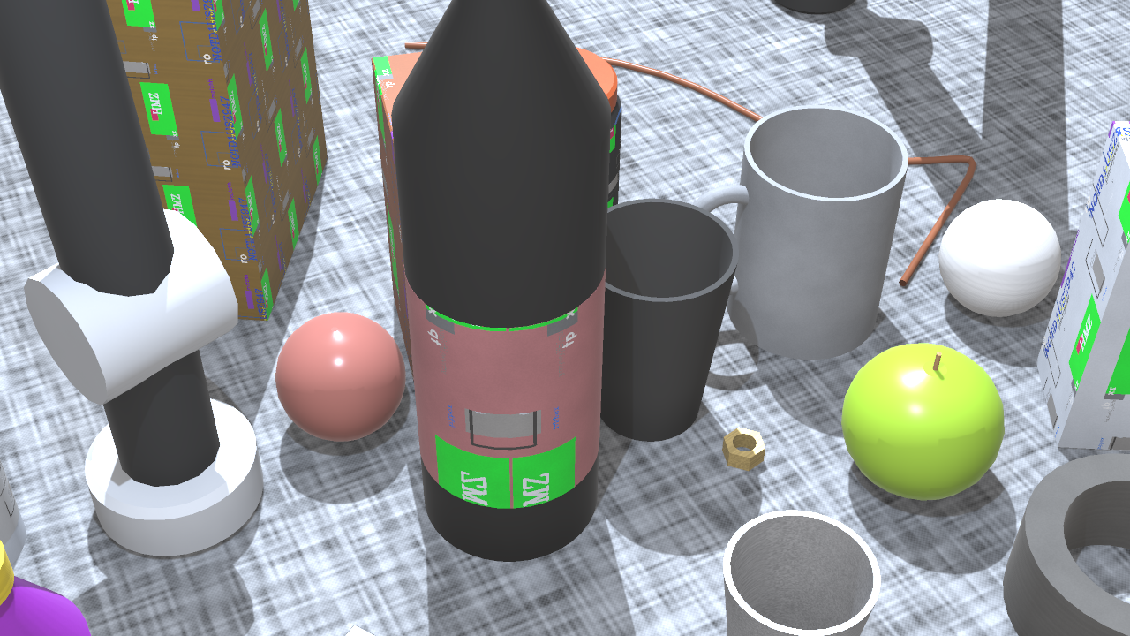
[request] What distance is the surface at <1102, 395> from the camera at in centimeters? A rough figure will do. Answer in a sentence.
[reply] Relative to the camera, the surface at <1102, 395> sits at a depth of 74 centimetres.
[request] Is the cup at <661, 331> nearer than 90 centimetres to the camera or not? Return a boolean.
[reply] True
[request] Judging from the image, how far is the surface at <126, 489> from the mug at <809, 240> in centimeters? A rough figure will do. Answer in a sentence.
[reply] The 3D distance between the surface at <126, 489> and the mug at <809, 240> comes to 36 centimetres.
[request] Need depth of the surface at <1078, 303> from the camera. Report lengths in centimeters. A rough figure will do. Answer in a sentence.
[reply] Seen from the camera, the surface at <1078, 303> lies at a depth of 74 centimetres.
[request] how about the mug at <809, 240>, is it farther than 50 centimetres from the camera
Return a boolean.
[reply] True
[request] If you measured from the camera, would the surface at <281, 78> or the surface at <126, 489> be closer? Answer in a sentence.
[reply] Out of the surface at <281, 78> and the surface at <126, 489>, closest to the camera is the surface at <126, 489>.
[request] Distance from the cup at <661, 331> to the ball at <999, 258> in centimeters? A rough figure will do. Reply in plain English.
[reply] Straight-line distance, the ball at <999, 258> to the cup at <661, 331>: 22 centimetres.
